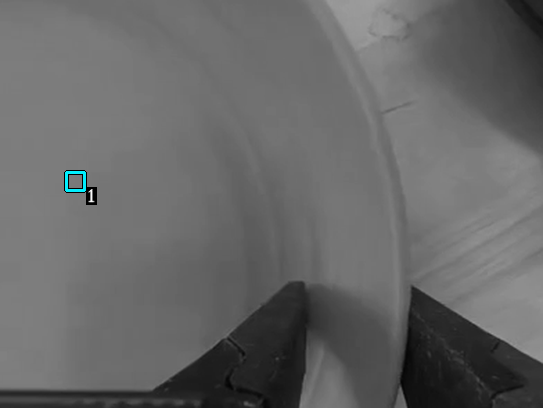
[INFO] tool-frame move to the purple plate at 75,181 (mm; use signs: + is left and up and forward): +68, +28, +9
